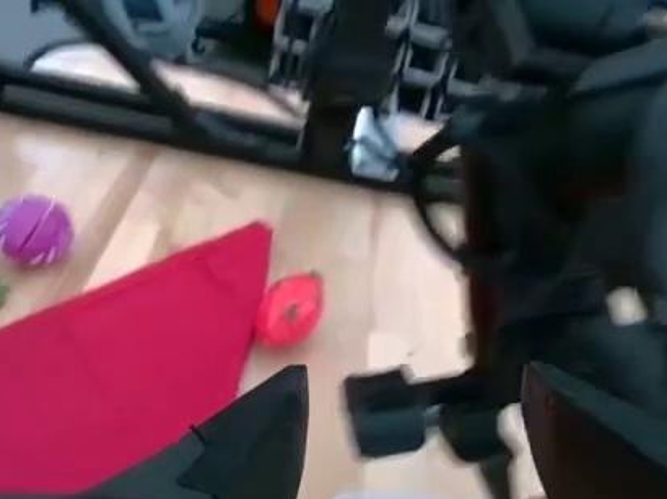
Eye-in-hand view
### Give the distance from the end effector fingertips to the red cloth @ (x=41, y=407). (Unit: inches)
About 12.9 inches.

